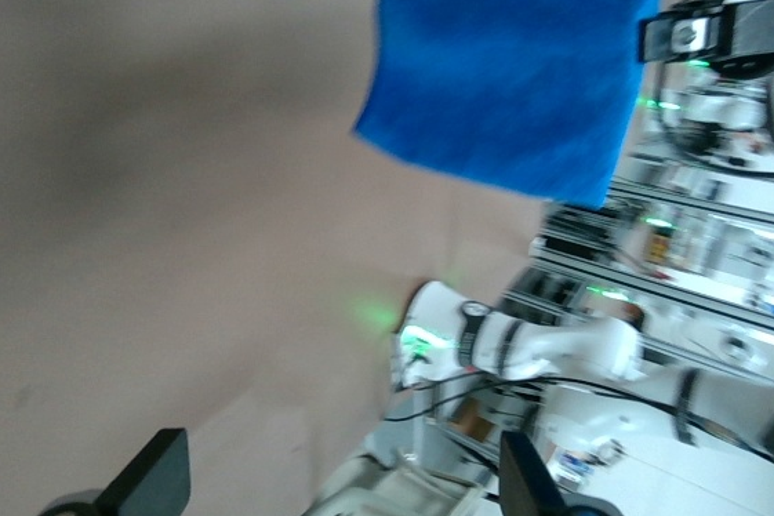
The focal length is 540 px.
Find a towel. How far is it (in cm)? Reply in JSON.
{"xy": [507, 83], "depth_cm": 33.3}
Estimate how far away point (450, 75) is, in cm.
34.5
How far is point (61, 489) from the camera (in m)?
0.521
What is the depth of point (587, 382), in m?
0.843
